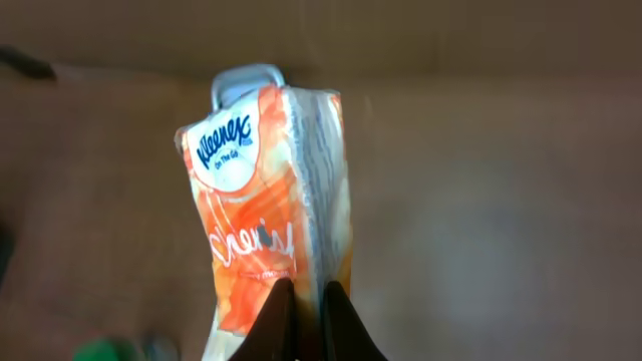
distance camera the orange Kleenex tissue pack near (267,191)
[inches]

approx. 3.7 inches

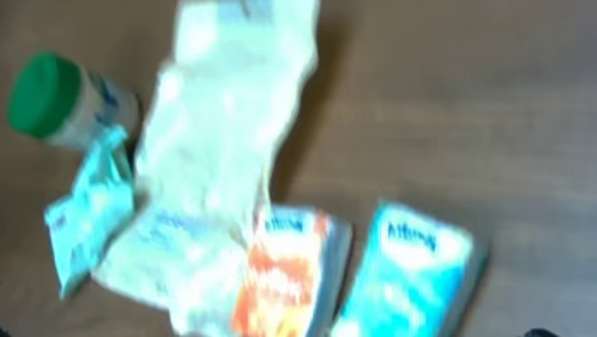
distance camera the teal pack near (407,291)
[inches]

approx. 10.1 inches

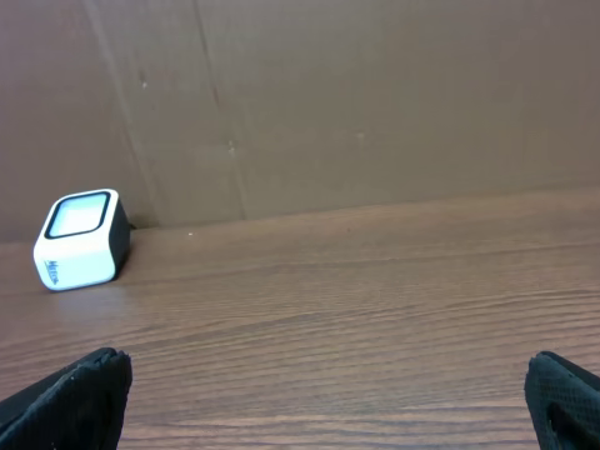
distance camera the brown cardboard backdrop near (440,101)
[inches]

approx. 22.3 inches

